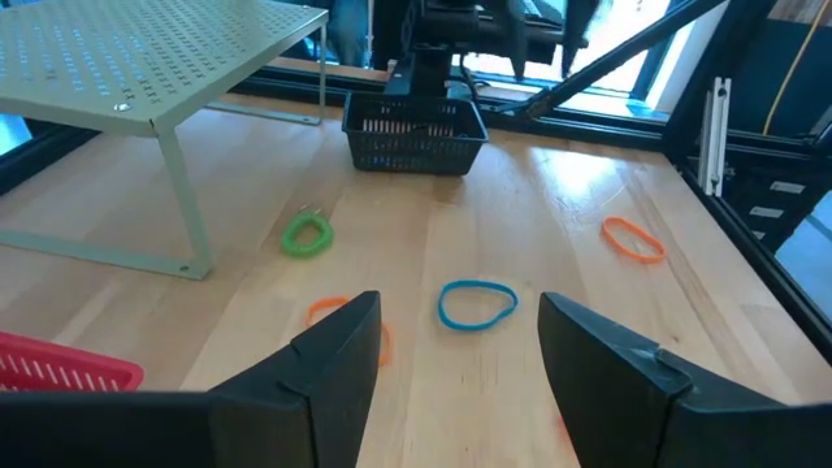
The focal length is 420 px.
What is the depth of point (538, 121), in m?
0.595
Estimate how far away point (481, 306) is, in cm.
33.7
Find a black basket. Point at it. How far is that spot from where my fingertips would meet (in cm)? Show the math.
Where the fingertips would meet: pixel (458, 311), depth: about 11.0 cm
Black basket: pixel (414, 134), depth: about 44.1 cm
Forward = object depth - fingertip depth = 44.1 - 11.0 = 33.1 cm
Right of the fingertips: about -1.6 cm
Down from the fingertips: about -12.7 cm
Distance = sqrt(forward^2 + right^2 + down^2) = sqrt(33.1^2 + (-1.6)^2 + (-12.7)^2) = 35.5 cm
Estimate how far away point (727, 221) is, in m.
0.477
